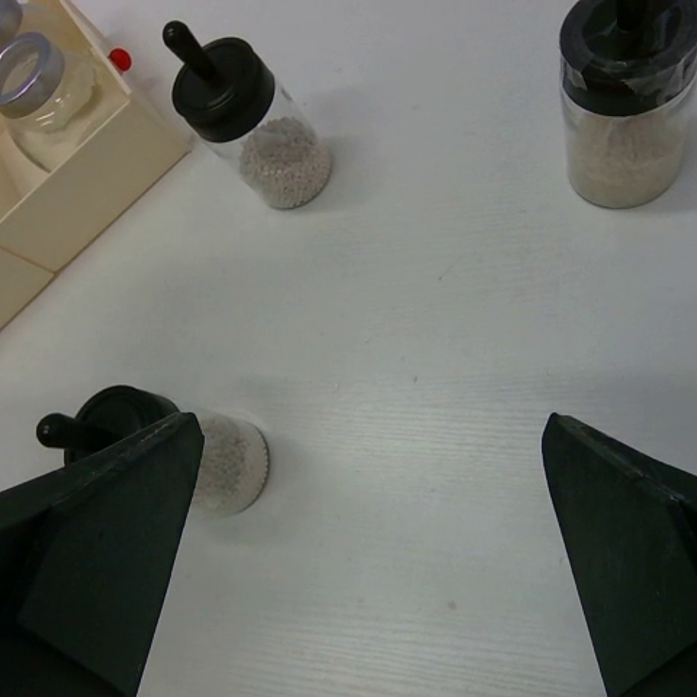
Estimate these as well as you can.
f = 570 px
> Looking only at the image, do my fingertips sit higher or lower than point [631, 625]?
The fingertips are higher in the image.
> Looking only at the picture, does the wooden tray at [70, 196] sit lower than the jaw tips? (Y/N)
N.
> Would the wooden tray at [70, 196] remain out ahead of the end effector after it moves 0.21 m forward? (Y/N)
Y
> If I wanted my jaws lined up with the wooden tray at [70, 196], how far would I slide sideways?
9.6 in left, roughly.
